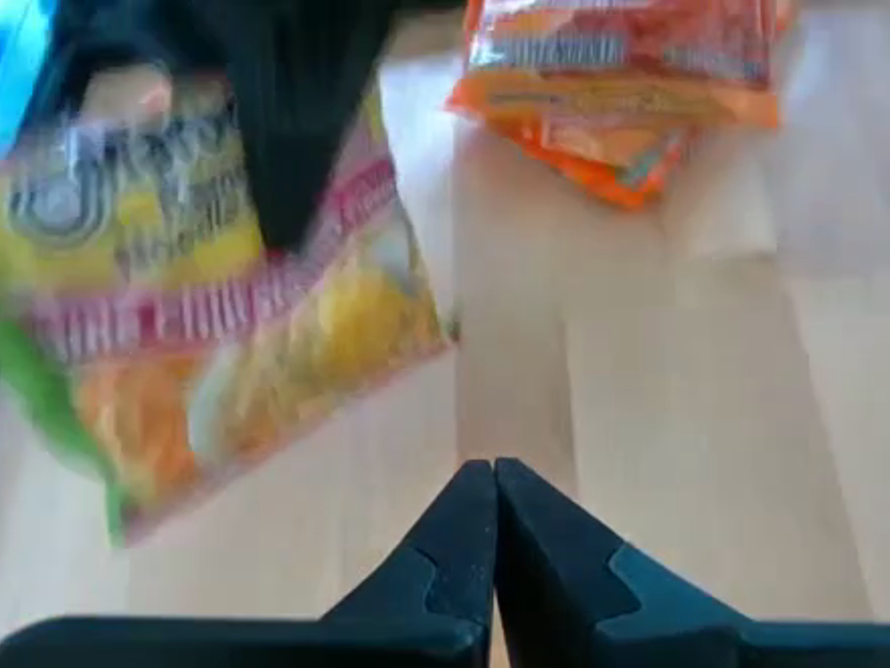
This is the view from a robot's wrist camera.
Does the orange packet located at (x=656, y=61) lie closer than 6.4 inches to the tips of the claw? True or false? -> False.
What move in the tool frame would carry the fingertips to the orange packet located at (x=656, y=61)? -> 3.2 inches right / 3.2 inches up / 7.4 inches forward.
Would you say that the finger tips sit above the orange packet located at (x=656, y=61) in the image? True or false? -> False.
